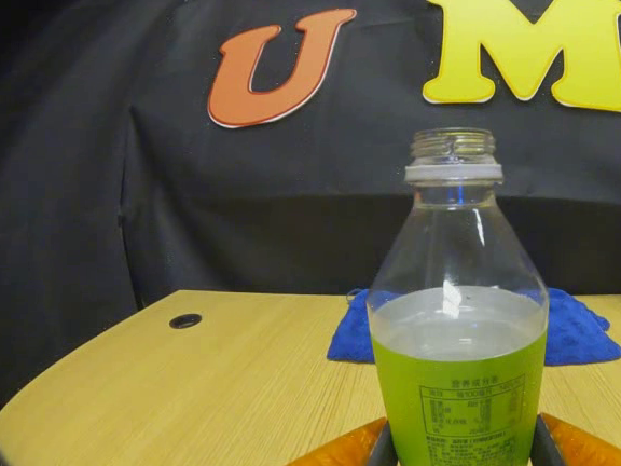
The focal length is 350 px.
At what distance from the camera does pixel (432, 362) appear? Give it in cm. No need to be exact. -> 8 cm
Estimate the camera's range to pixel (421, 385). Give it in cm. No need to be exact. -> 8 cm
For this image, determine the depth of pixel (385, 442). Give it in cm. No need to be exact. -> 10 cm
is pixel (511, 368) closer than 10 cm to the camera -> yep
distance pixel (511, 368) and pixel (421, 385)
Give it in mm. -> 25 mm
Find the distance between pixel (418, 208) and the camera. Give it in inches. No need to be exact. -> 4 in
